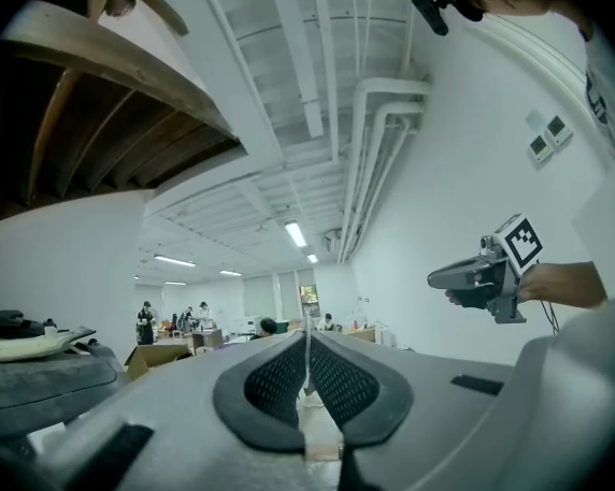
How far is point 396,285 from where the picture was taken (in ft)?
7.17

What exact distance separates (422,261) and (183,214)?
10.709ft

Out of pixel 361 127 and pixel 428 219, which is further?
pixel 428 219

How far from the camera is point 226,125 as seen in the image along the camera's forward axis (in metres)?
0.90

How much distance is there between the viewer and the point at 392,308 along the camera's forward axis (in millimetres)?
2330

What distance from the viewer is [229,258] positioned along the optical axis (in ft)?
15.17

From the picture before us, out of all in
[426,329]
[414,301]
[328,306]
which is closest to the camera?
[426,329]

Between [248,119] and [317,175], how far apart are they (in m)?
1.20

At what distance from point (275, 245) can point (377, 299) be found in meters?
2.83

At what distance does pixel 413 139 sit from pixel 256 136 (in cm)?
131.5

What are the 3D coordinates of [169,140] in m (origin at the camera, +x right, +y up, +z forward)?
(-0.908, 0.714, 0.768)

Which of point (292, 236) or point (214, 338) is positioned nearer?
point (292, 236)

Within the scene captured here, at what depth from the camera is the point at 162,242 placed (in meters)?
2.85

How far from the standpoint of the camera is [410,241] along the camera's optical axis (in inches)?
64.99

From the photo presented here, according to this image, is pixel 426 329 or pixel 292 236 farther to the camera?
pixel 292 236

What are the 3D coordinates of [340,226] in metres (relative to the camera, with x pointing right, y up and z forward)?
(0.767, 0.454, 3.750)

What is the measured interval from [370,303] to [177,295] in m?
6.15

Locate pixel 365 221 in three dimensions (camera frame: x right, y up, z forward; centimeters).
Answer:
(100.1, 41.5, 274.5)

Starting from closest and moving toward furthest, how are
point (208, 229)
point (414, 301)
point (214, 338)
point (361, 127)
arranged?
point (361, 127)
point (414, 301)
point (208, 229)
point (214, 338)

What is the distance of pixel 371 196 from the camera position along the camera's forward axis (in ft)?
6.97

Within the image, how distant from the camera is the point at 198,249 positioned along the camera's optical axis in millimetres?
3616

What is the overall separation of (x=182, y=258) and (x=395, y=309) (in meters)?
5.31

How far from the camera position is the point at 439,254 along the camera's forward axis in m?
1.16
